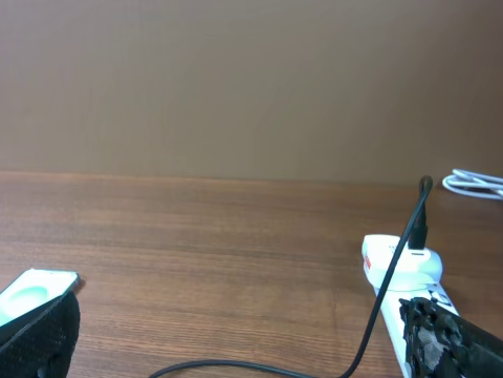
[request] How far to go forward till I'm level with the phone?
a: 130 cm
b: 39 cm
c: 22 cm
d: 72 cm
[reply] c
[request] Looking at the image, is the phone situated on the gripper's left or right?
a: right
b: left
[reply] b
